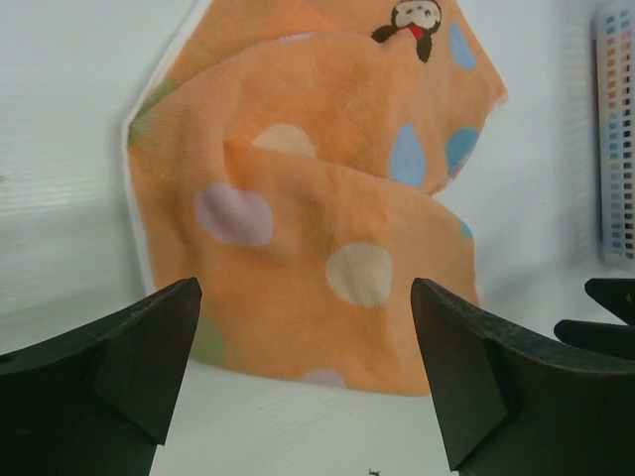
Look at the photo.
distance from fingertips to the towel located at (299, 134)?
11.7 centimetres.
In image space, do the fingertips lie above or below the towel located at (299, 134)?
Below.
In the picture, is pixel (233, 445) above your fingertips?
No.
